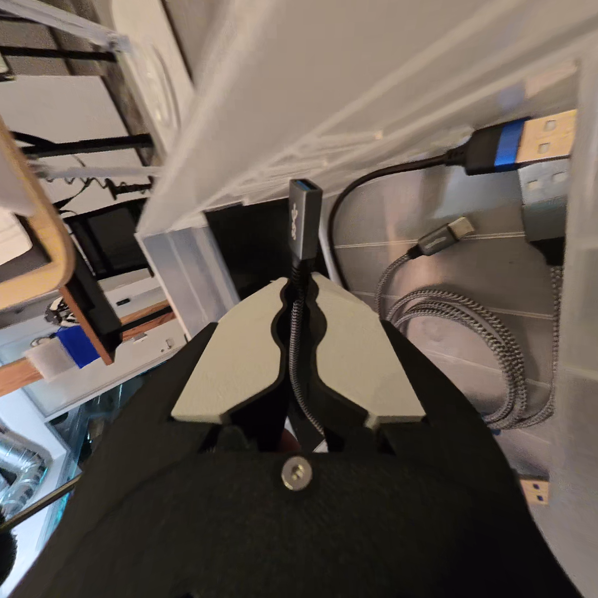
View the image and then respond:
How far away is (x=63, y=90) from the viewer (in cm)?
319.8

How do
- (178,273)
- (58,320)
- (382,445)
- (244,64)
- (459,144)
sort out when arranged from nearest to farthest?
1. (244,64)
2. (382,445)
3. (459,144)
4. (178,273)
5. (58,320)

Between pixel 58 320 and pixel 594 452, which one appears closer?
pixel 594 452

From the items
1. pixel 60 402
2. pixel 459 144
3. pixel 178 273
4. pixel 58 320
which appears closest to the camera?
pixel 459 144

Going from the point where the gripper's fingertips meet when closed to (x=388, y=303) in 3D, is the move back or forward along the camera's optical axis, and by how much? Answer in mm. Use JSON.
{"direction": "forward", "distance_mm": 22}

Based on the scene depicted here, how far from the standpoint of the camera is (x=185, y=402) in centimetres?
6.6

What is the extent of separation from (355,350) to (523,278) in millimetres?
80

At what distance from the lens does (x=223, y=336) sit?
3.44 inches

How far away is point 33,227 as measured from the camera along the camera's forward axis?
0.215 m

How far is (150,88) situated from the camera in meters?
0.290

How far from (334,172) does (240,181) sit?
0.213 ft

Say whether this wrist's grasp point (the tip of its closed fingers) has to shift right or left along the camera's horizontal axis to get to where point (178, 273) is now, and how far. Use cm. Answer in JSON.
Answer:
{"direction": "left", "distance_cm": 12.4}

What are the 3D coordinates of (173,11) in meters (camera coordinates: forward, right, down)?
(0.210, -0.106, -0.241)

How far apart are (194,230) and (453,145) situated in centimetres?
23.6

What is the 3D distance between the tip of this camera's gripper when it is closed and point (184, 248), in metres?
0.171

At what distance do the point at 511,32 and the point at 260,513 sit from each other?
3.72 inches

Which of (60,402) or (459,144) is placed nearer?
(459,144)

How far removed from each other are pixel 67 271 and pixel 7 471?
3.946 meters

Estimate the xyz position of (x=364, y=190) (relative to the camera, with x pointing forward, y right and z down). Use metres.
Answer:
(0.142, 0.037, -0.061)

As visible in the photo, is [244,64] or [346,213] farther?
[346,213]

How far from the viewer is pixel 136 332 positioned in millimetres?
2261

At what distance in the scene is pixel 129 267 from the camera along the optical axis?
71.73 inches

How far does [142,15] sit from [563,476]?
1.445 feet

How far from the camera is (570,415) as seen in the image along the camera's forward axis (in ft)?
0.221

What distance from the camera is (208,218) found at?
0.447 ft

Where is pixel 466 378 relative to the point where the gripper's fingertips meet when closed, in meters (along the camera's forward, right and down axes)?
(0.000, 0.095, 0.056)

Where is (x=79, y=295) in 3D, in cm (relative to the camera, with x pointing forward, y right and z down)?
(122.7, -107.5, -1.9)
